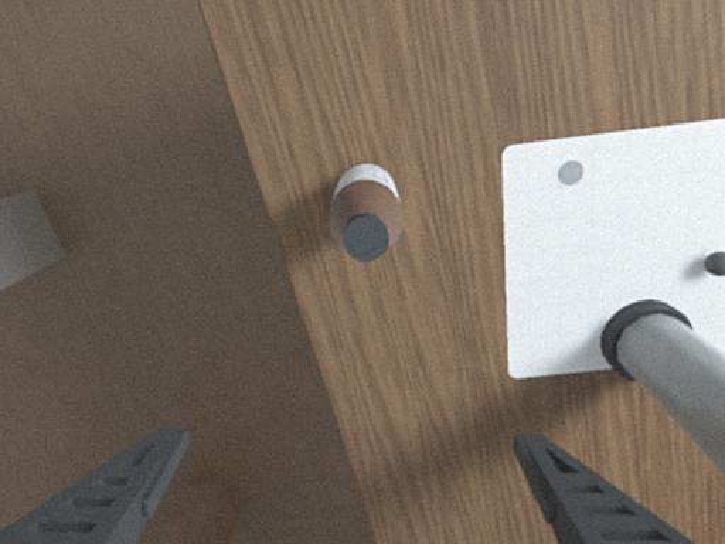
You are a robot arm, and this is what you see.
**What depth would a depth sensor at the camera report for the ball @ (x=715, y=264)?
(A) 31.3 cm
(B) 49.2 cm
(C) 77.4 cm**
B

**What depth would a depth sensor at the camera report for the coin @ (x=571, y=172)?
(A) 102.5 cm
(B) 48.3 cm**
B

**What depth would a depth sensor at the camera report for the bottle @ (x=366, y=201)?
(A) 34.7 cm
(B) 66.9 cm**
A

**What depth would a depth sensor at the camera report for the surface at (x=145, y=381)?
(A) 156.8 cm
(B) 72.0 cm
(C) 106.3 cm
(D) 48.8 cm**
A

**What depth would a depth sensor at the camera report for the surface at (x=684, y=513)?
(A) 62.0 cm
(B) 41.1 cm**
A

**What depth would a depth sensor at the camera report for the surface at (x=70, y=461)?
(A) 101.1 cm
(B) 166.8 cm**
B

**Roughly how much farther back than the surface at (x=489, y=371) is the surface at (x=17, y=505)?
(A) 117.3 cm
(B) 176.4 cm**
A

